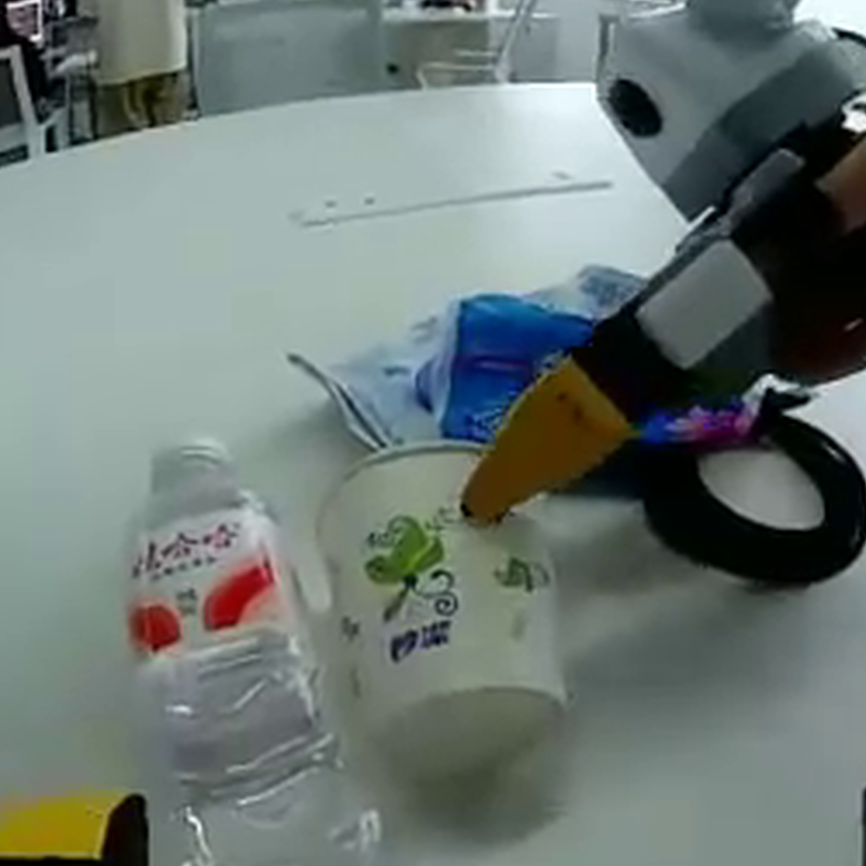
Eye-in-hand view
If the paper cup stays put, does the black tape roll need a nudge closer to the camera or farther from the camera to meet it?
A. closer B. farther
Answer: A. closer
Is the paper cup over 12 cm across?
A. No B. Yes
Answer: A. No
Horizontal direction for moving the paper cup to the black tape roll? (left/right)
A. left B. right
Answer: B. right
